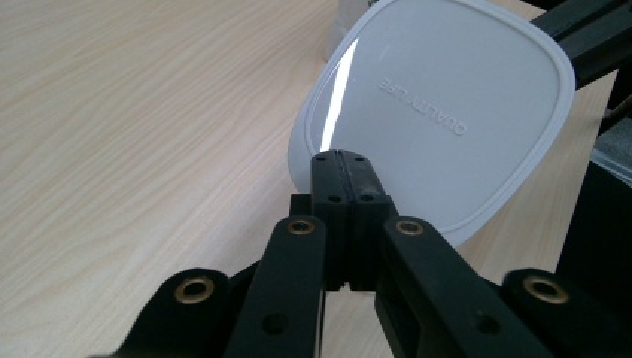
Is it the point at (200, 340) or the point at (119, 112) that's closer to the camera? Tell me briefly.
Answer: The point at (200, 340) is nearer the lens.
distance from camera to the point at (570, 249)? Tell me briefly.
Answer: It's 10.3 in away.
Which is more close to camera, the point at (246, 325) or the point at (608, 52)? Tell me briefly.
Answer: That's the point at (246, 325).
What distance separates the point at (246, 325) from the point at (412, 200)? Tell me briefly.
Answer: It's about 2.6 in.
